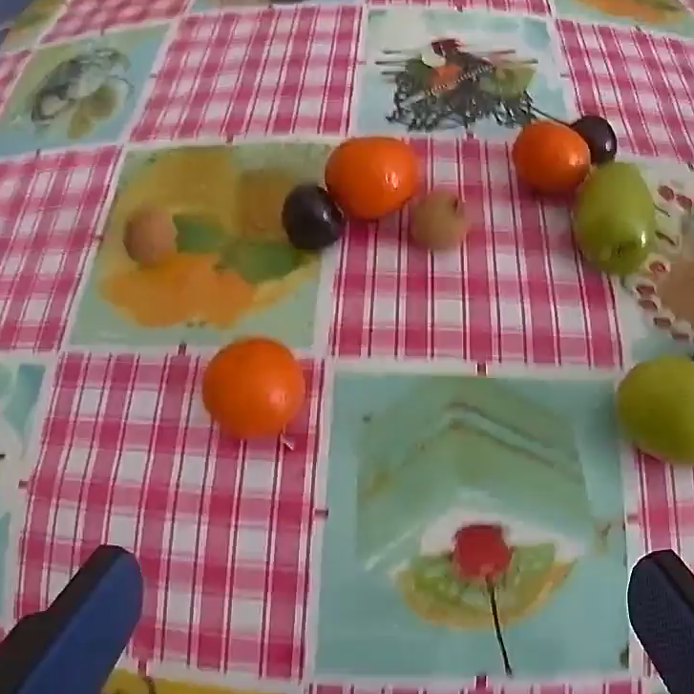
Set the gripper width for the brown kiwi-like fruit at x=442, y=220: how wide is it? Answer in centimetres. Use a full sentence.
The real width of the brown kiwi-like fruit at x=442, y=220 is roughly 2.4 centimetres.
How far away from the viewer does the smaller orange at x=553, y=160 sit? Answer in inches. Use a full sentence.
From the lens, the smaller orange at x=553, y=160 is about 9.2 inches away.
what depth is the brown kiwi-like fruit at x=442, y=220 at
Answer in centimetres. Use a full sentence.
The brown kiwi-like fruit at x=442, y=220 has a depth from the camera of 23.0 centimetres.
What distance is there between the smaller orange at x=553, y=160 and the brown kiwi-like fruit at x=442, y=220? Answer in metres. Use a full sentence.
From the smaller orange at x=553, y=160 to the brown kiwi-like fruit at x=442, y=220 it is 0.059 metres.
